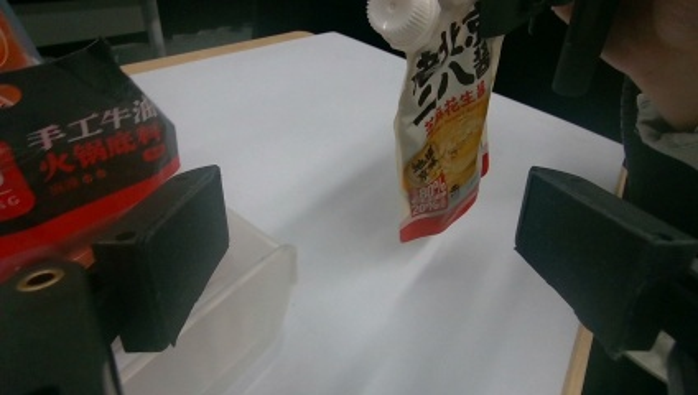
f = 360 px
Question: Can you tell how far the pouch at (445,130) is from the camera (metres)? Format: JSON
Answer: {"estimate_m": 0.197}

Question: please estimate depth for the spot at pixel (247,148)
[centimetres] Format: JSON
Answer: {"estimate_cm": 34.1}

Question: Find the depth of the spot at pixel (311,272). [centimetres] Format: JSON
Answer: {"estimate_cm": 24.3}

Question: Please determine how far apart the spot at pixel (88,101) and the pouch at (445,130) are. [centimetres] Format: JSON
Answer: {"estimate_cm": 16.2}

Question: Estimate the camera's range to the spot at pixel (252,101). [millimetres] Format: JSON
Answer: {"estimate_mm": 416}

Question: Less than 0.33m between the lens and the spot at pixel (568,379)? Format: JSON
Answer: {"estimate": true}

